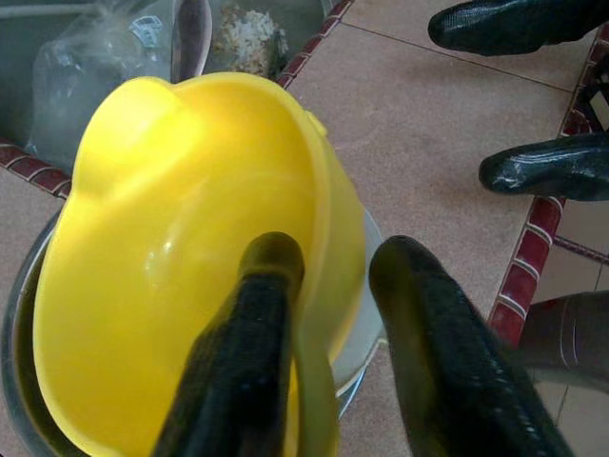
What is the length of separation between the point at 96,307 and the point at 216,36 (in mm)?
404

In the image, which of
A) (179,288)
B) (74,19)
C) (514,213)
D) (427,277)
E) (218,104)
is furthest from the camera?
(74,19)

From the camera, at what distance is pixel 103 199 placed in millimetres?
143

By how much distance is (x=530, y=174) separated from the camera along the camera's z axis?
137 millimetres

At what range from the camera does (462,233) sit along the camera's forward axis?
182 mm

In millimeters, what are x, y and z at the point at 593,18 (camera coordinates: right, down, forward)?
(129, -94, 173)

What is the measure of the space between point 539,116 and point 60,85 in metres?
0.40

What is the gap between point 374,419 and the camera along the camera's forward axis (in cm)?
15.5

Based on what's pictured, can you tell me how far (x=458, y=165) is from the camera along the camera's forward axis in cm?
19.7

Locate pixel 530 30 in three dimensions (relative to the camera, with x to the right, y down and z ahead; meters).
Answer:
(0.102, -0.090, 0.175)

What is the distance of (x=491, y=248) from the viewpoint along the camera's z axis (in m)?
0.18

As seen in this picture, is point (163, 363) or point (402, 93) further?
point (402, 93)

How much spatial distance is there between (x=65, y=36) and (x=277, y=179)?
0.37 metres

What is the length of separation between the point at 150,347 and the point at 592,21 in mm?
237

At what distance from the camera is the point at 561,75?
216 mm

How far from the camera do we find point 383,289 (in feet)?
0.30

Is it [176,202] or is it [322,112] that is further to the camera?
[322,112]

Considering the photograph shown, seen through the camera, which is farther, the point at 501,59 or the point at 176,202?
the point at 501,59

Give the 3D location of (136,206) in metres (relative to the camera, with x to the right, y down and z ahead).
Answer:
(-0.069, -0.008, 0.152)

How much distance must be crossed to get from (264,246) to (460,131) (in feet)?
0.51

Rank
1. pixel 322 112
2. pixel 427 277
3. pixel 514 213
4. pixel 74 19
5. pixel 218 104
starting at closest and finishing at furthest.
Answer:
pixel 427 277 < pixel 218 104 < pixel 514 213 < pixel 322 112 < pixel 74 19

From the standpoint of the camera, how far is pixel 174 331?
5.83 inches
